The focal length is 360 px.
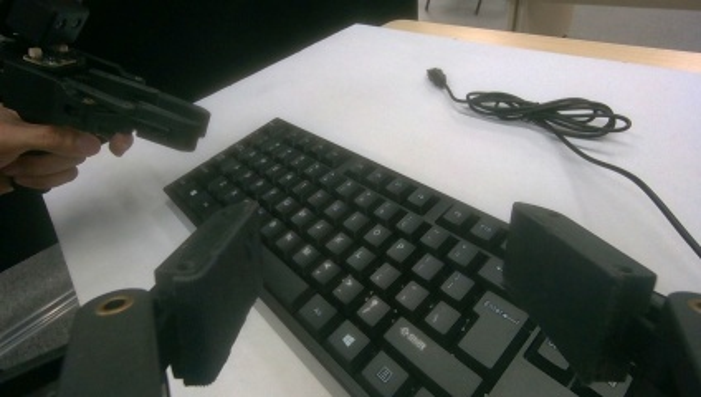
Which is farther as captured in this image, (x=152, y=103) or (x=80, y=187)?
(x=80, y=187)

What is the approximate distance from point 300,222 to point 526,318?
142 mm

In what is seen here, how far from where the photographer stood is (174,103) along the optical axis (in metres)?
0.278

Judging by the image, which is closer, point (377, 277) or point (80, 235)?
point (377, 277)

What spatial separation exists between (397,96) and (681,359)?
0.362 meters

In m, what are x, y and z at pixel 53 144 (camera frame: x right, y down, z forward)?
(-0.200, -0.036, 0.241)

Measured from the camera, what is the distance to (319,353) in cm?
17.7

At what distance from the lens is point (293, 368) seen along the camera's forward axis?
0.189 meters

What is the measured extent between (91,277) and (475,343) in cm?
27.1

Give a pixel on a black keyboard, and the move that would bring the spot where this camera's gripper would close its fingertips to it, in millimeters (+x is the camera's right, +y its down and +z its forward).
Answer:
(356, 224), offset (-5, 10, 116)

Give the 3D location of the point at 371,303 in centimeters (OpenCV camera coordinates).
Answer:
(1.1, 5.4, 18.6)

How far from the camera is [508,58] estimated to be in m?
0.411

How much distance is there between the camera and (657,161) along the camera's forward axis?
25.1cm

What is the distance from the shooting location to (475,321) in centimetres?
16.9

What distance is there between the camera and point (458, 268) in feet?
0.632

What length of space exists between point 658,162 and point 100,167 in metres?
0.506

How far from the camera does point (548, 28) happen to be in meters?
1.737
